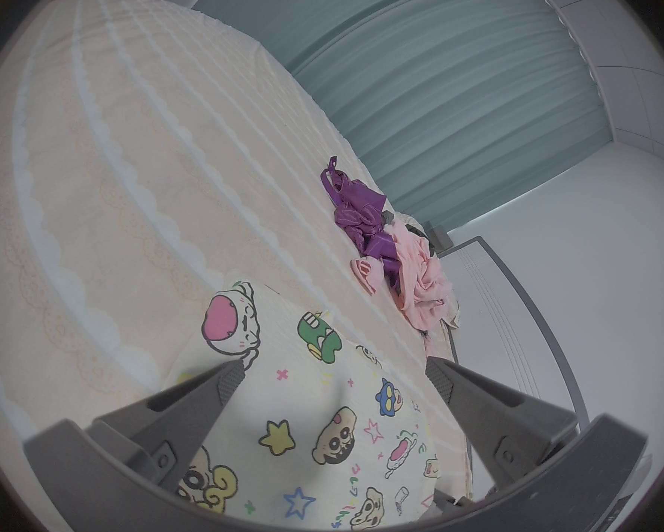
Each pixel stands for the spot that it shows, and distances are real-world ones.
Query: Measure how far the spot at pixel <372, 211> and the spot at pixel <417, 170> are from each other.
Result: ~121 centimetres
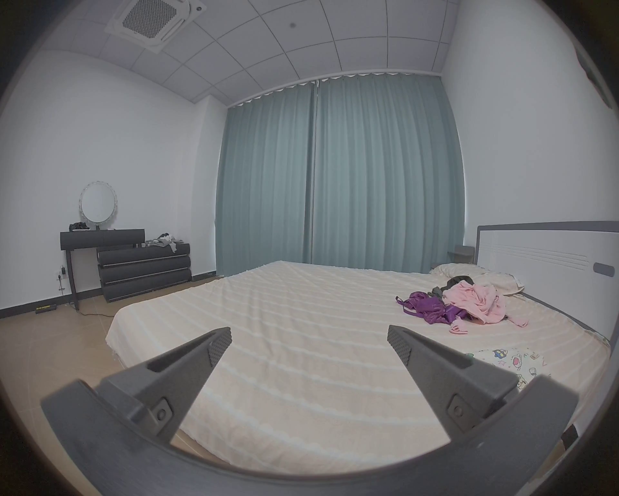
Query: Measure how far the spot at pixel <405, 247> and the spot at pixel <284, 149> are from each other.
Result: ~181 centimetres
